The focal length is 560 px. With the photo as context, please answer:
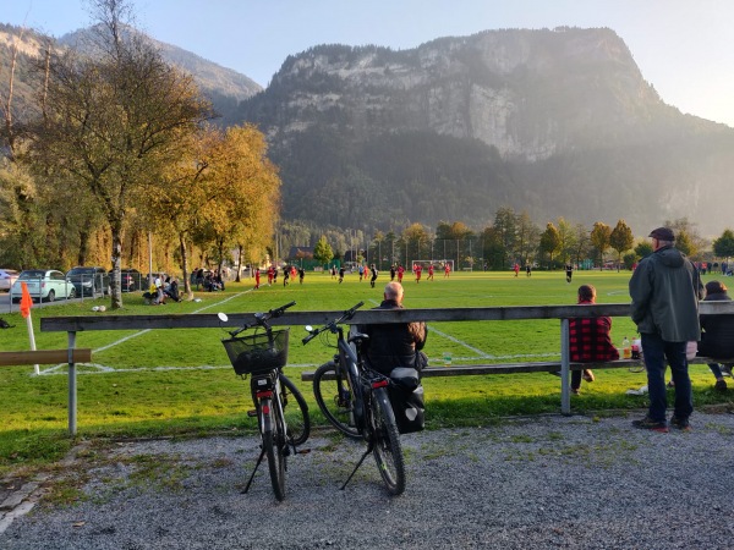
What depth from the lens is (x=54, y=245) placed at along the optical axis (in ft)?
132

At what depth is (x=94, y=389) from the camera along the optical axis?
883cm

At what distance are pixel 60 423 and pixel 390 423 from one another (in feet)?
14.7

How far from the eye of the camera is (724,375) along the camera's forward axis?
866 cm

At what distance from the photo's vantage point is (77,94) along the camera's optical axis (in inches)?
958

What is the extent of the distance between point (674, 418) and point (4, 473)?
19.6 feet

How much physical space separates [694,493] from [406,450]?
7.07 feet

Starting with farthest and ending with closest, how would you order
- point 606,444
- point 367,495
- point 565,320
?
point 565,320 > point 606,444 > point 367,495

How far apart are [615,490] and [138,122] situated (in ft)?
84.8

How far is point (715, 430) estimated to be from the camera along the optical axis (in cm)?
535

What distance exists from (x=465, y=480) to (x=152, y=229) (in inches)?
1219

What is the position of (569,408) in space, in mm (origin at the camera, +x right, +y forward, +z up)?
(2190, 6043, -1449)

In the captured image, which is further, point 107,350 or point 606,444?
point 107,350

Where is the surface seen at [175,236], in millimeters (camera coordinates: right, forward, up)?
(-11182, 32625, 2251)

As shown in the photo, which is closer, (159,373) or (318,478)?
(318,478)

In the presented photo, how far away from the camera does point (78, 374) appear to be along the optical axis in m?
10.0

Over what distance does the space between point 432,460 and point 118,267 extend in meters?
24.0

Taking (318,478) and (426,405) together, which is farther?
(426,405)

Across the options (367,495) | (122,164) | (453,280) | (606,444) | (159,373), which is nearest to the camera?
(367,495)

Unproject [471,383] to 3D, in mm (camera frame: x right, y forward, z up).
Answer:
(1722, 9195, -1782)

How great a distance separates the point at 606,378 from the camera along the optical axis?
9391mm

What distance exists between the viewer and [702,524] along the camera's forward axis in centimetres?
341

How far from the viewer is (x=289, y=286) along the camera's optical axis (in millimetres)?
47250
